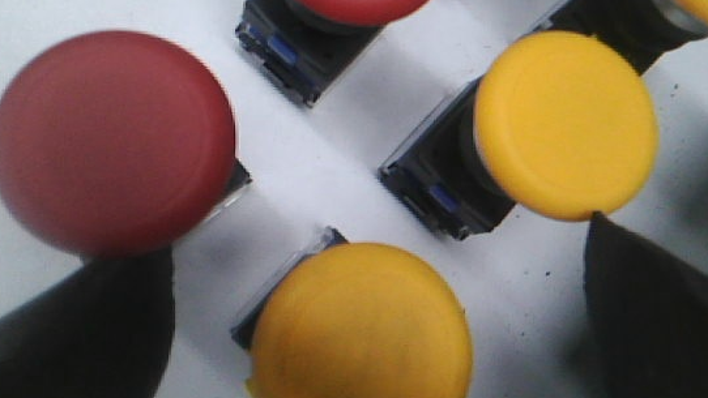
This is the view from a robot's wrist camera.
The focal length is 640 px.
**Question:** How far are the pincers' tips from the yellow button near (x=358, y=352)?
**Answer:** The fingertips are 0.9 centimeters from the yellow button near (x=358, y=352).

